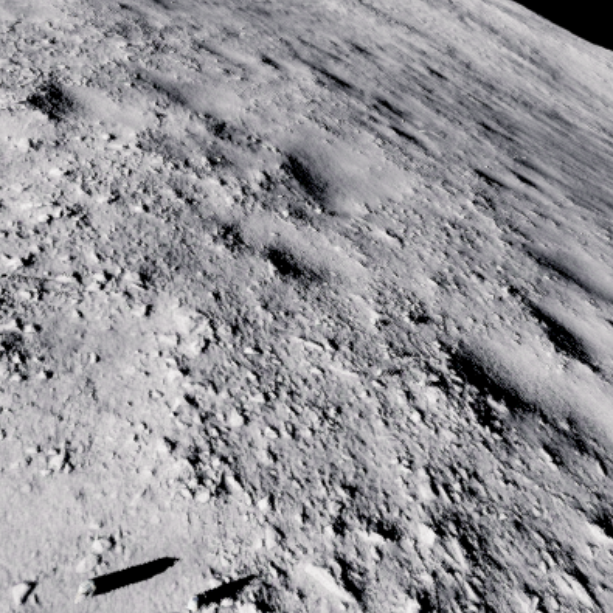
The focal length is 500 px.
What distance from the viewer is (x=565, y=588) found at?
1958 millimetres

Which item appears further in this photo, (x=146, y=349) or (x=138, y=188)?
(x=138, y=188)

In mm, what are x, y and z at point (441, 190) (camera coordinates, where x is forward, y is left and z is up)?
(4989, -1425, 1234)

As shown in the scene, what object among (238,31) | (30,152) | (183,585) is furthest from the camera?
(238,31)

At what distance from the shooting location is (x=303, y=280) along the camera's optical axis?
3.00 metres

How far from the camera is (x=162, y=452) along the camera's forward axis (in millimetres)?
1943

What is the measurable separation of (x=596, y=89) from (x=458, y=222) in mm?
34325

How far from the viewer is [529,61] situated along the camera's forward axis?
27607mm

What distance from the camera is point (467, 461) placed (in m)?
2.30

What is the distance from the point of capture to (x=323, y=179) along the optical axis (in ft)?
13.9

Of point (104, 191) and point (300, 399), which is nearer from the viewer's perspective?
point (300, 399)

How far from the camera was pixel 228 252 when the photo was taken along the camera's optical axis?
2997 millimetres

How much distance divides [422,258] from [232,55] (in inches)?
185

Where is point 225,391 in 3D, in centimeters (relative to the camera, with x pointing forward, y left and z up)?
(222, 33, -35)

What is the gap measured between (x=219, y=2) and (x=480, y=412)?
10.4 m

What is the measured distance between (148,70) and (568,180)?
6742 millimetres

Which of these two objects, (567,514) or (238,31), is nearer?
(567,514)

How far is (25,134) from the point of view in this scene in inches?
132

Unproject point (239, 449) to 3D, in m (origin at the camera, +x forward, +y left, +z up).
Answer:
(2.03, 0.24, -0.53)

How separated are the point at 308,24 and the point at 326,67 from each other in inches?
209

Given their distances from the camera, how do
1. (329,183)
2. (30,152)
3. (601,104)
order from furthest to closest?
(601,104) → (329,183) → (30,152)

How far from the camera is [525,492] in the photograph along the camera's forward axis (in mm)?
2257

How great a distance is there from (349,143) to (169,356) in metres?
3.70
